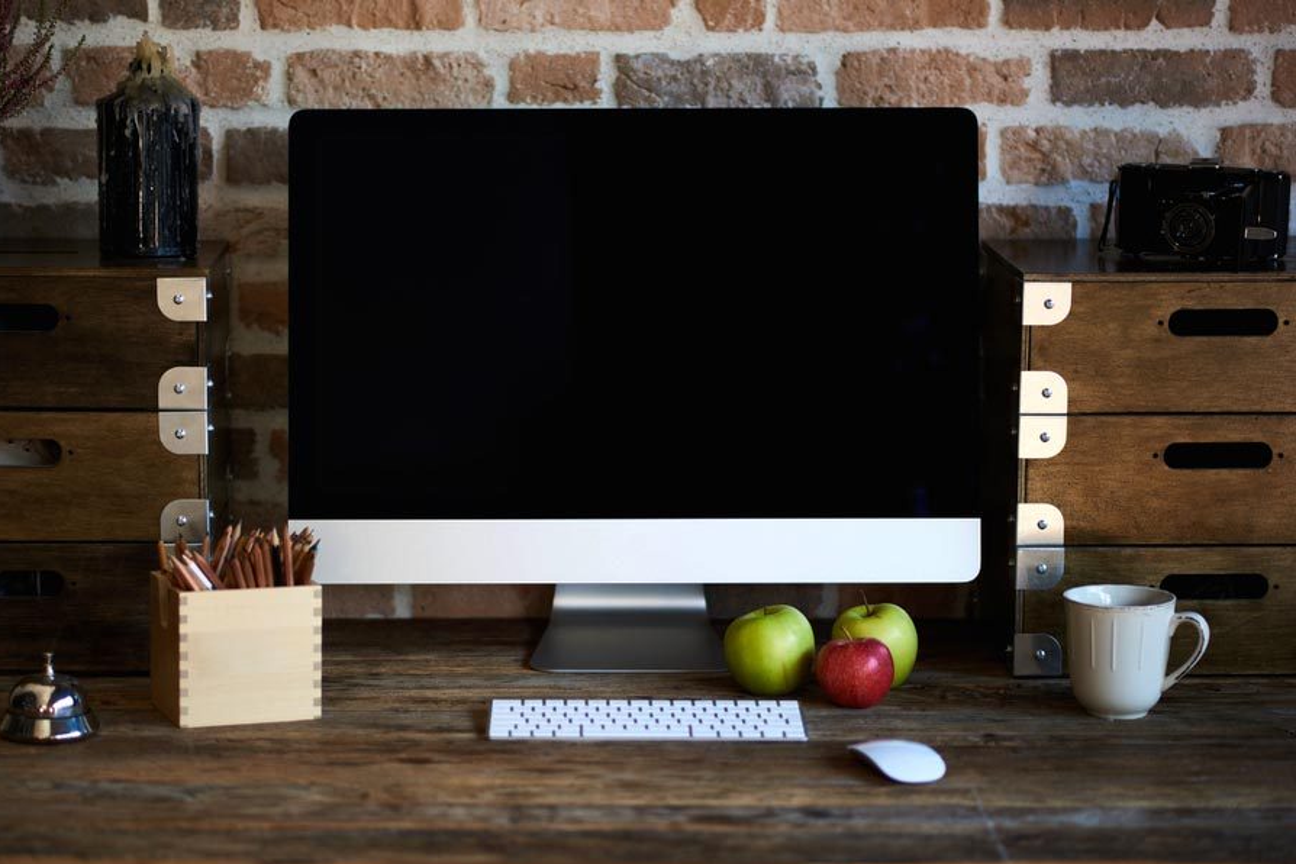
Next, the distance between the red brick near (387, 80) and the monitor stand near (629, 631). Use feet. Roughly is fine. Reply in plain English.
Straight-line distance, the red brick near (387, 80) to the monitor stand near (629, 631): 2 ft.
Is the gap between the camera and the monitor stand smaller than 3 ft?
nope
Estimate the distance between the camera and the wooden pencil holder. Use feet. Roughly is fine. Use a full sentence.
Seen from the camera, the wooden pencil holder lies at a depth of 7 ft.
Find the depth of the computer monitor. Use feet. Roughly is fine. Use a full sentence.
From the viewpoint of this photo, the computer monitor is 8 ft away.
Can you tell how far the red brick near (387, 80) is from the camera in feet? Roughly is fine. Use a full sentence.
The z-distance from the camera to the red brick near (387, 80) is 8 ft.
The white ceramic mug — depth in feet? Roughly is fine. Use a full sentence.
The camera sees the white ceramic mug at a depth of 7 ft.
